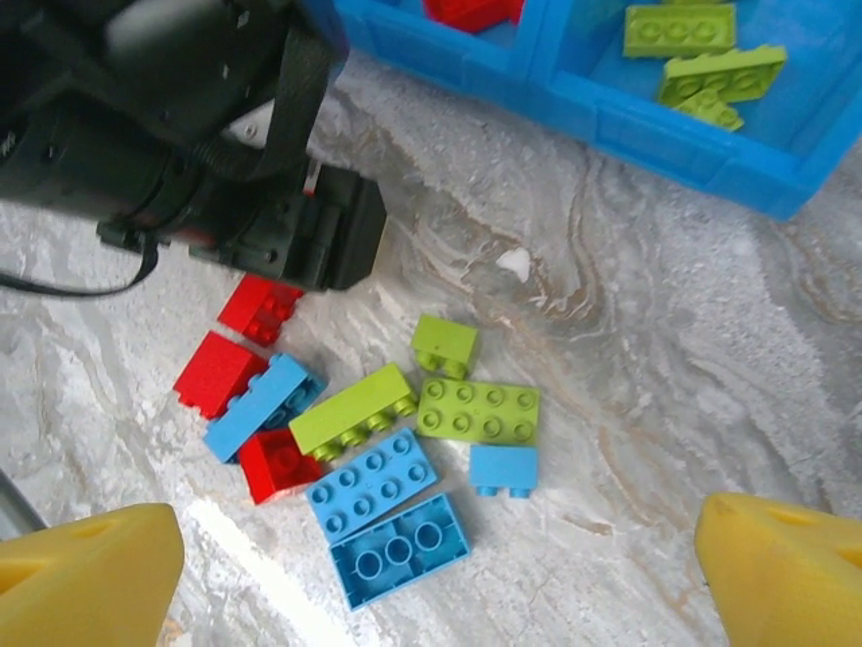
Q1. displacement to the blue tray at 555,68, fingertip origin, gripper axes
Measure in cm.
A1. 6.5 right / 7.6 up / 23.7 forward

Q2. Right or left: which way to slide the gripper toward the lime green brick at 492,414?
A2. right

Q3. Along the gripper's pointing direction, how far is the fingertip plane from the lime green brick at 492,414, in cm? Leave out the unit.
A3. 16.3

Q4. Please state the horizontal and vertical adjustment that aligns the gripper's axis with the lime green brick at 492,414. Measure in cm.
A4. 3.1 right / 9.0 down

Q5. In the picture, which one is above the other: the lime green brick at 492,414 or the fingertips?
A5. the lime green brick at 492,414

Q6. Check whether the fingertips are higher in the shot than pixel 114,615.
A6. yes

